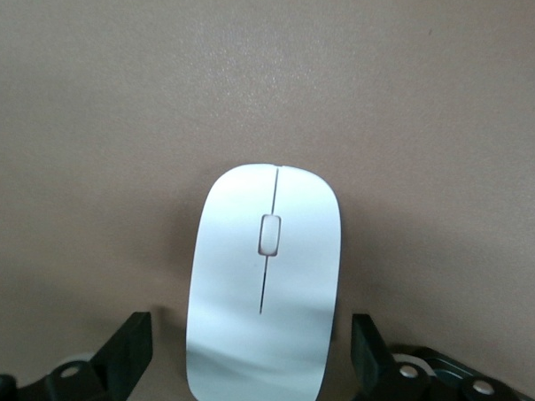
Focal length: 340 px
1. What's the distance between the gripper's fingertips and the mouse near [264, 289]?
Around 3.7 centimetres
